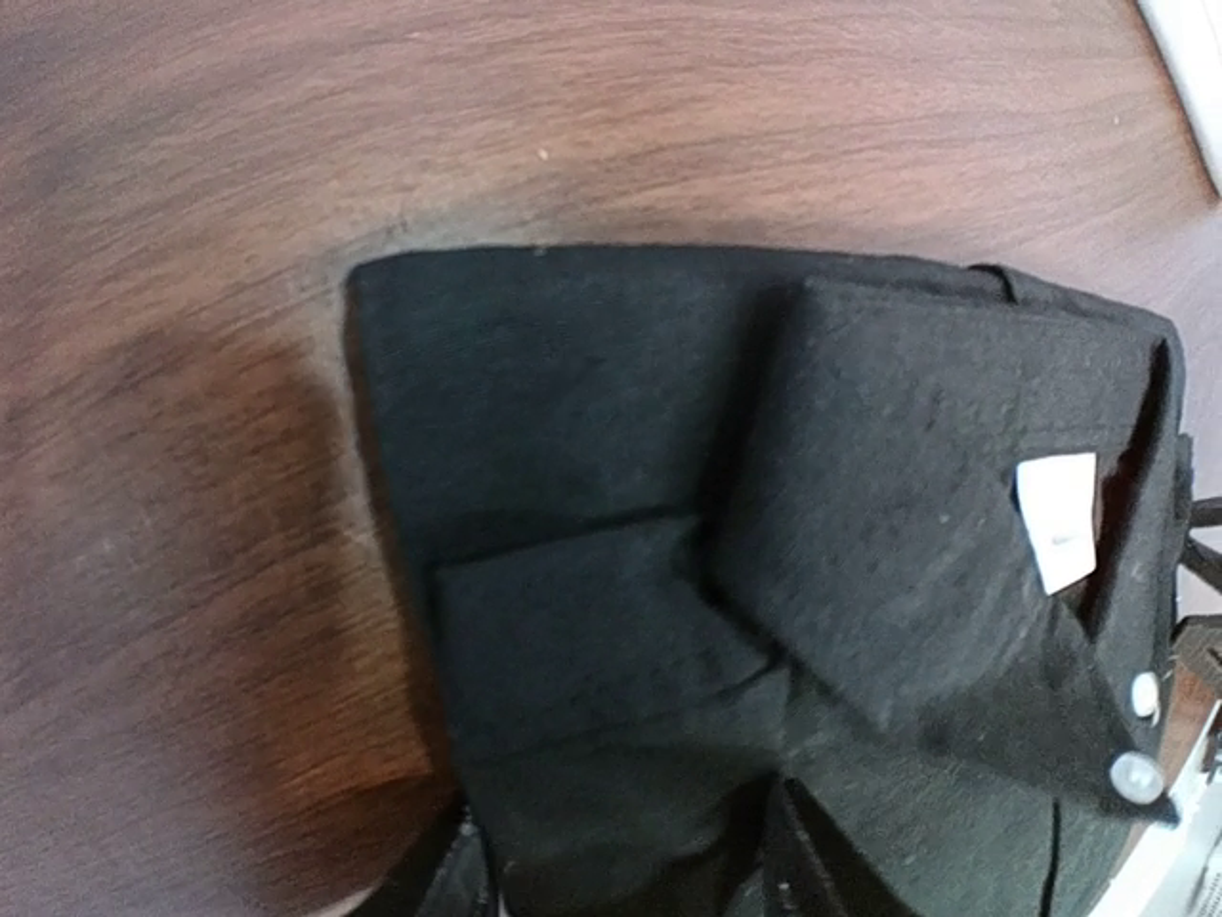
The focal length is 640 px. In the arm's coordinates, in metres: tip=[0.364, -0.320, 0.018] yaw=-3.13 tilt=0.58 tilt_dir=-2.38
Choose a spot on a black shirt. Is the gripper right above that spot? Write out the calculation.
Black shirt: at (764, 497)
Spot straight below the gripper: (626, 803)
Gap right in the image ~ 0.023 m
Gap up in the image ~ 0.049 m
Image right, in the arm's axes = (cos(yaw), sin(yaw)) = (cos(-3.13), sin(-3.13)) = (-1.000, -0.012)
Image up, in the arm's axes = (-sin(yaw), cos(yaw)) = (0.012, -1.000)
Move = gap right * image right + gap up * image up = 0.023 * (-1.000, -0.012) + 0.049 * (0.012, -1.000) = (-0.022, -0.049) m
Target = tip + move = (0.364, -0.320) + (-0.022, -0.049) = (0.342, -0.369) m
Length of the move = sqrt((-0.022)**2 + (-0.049)**2) = 0.054 m
Lined up (within 0.02 m)? 0.054 >= 0.02, so no
